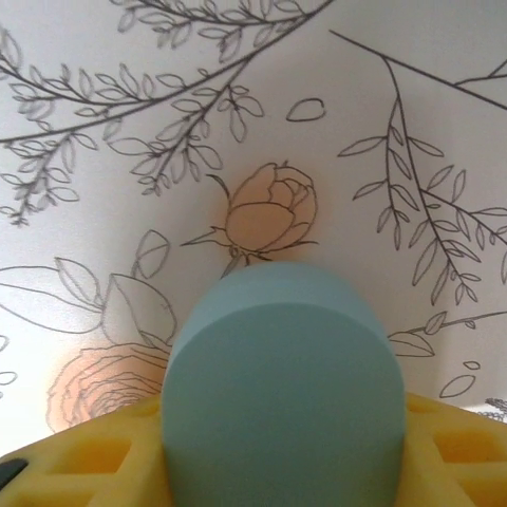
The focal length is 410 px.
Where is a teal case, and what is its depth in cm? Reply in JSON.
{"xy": [284, 393], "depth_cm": 6.3}
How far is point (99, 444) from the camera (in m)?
0.070
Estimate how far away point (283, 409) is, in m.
0.063
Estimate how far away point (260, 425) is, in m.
0.064
